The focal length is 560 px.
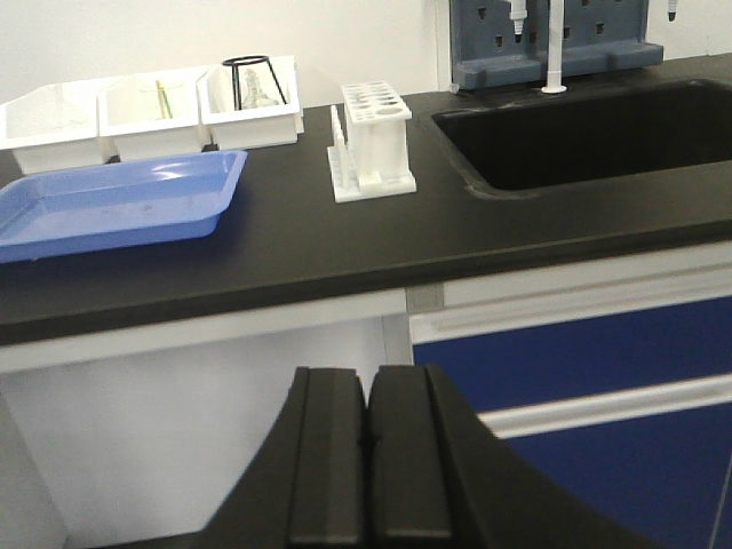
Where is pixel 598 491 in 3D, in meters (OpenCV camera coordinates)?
(0.287, 0.289, 0.715)

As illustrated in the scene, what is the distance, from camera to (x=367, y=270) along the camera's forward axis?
20.78 inches

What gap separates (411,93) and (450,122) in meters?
0.223

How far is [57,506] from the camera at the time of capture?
110.8cm

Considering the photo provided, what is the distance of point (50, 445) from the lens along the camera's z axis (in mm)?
1045

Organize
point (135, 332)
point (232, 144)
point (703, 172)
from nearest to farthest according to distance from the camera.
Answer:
point (135, 332)
point (703, 172)
point (232, 144)

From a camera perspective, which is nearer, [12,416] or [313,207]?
[313,207]

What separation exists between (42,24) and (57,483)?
877mm

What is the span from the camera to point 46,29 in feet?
3.561

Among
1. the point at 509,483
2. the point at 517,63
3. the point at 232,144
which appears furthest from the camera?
the point at 517,63

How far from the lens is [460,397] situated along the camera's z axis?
10.8 centimetres

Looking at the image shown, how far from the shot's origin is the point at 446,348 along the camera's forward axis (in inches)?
23.60

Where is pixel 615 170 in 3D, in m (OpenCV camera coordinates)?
(0.472, -0.171, 1.089)

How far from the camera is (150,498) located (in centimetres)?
112.1

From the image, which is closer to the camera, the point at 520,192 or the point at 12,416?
the point at 520,192

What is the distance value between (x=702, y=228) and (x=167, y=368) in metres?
0.838

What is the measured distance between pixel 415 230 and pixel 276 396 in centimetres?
57.8

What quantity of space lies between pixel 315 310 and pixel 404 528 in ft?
1.540

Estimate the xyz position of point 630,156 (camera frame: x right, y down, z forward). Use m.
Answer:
(0.497, -0.198, 1.083)

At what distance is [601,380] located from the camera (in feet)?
2.101

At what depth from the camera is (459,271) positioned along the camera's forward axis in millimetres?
537

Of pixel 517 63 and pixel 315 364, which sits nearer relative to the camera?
pixel 315 364

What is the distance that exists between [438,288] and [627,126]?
703 millimetres
